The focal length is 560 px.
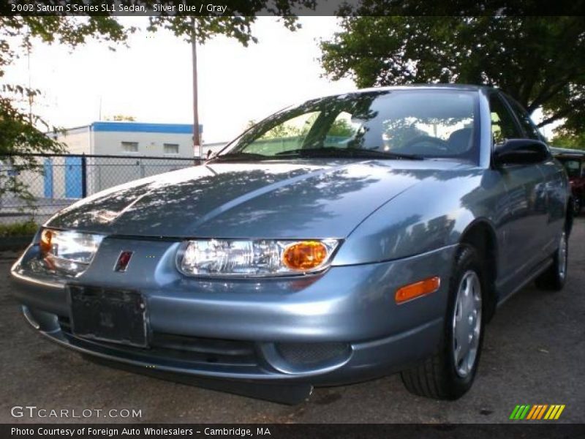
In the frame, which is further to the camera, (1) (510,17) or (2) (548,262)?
(1) (510,17)

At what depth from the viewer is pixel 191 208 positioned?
89.5 inches

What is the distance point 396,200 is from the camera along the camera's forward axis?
7.27 ft

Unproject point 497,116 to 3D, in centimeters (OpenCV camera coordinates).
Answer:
(125, -63, 344)

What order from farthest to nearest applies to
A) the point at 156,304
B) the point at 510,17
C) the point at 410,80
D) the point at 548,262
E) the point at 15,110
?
1. the point at 410,80
2. the point at 510,17
3. the point at 15,110
4. the point at 548,262
5. the point at 156,304

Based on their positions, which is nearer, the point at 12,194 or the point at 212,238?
the point at 212,238

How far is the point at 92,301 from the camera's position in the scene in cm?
213

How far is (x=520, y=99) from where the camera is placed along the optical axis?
20094mm

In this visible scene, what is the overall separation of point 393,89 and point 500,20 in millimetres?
13651

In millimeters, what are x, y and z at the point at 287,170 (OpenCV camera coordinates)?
(-27, -239, 2729)

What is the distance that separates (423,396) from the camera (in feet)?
8.24

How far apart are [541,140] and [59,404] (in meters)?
3.81

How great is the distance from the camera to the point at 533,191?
3.47 metres

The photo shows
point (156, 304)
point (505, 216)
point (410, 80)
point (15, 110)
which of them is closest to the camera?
point (156, 304)

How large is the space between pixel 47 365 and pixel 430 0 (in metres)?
12.5

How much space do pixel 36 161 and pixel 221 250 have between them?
22.5 ft

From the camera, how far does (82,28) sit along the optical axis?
31.1 ft

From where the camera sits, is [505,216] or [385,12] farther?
[385,12]

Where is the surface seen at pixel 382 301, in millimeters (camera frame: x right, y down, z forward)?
(315, 289, 1979)

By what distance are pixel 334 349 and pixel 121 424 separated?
99cm

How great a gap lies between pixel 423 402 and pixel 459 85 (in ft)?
6.70

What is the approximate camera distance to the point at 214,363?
2051 mm

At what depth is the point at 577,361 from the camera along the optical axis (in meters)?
3.06
